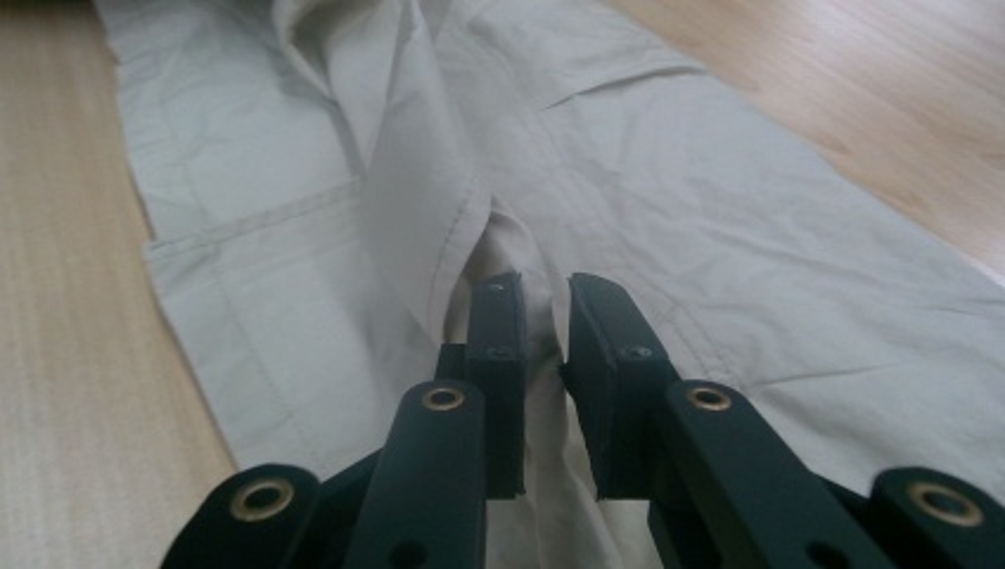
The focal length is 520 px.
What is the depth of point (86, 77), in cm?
21.2
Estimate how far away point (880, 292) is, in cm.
17.8
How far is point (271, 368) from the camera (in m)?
0.13
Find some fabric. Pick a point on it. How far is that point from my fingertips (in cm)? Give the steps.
Where the fingertips would meet: at (542, 314), depth: about 11.2 cm
Fabric: at (517, 160), depth: about 19.4 cm
Ahead = object depth - fingertip depth = 19.4 - 11.2 = 8.2 cm
Right of the fingertips: about -0.3 cm
Down from the fingertips: about -5.3 cm
Distance = sqrt(ahead^2 + right^2 + down^2) = sqrt(8.2^2 + (-0.3)^2 + (-5.3)^2) = 9.8 cm
